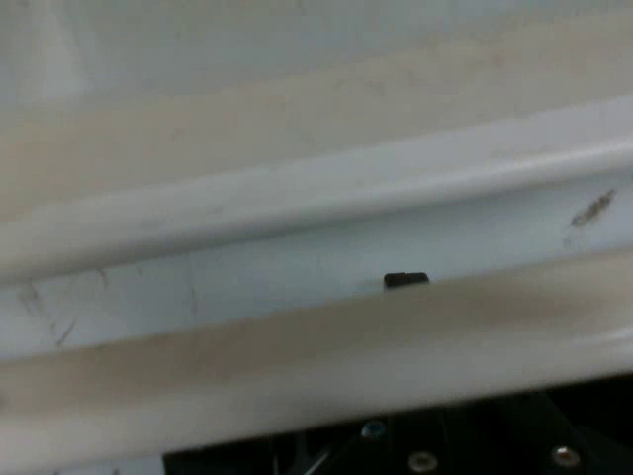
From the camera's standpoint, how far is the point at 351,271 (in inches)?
8.56

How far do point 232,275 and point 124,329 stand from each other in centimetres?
4.4

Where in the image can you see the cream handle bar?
(296, 346)

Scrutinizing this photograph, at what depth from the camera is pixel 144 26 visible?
0.247 metres

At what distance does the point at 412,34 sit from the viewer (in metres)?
0.244

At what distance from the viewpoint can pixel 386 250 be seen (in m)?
0.218

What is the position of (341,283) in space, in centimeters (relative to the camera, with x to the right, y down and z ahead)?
(0.9, 1.7, 21.7)

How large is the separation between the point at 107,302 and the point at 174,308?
2.5cm

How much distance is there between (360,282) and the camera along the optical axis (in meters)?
0.217

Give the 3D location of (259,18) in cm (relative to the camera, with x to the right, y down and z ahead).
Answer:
(-2.4, -9.0, 24.6)

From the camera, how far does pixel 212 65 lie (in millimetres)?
247

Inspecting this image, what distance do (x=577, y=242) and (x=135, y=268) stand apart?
6.30 inches

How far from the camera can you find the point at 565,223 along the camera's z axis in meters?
0.216

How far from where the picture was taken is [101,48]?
0.247 metres

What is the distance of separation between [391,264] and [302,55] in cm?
9.5
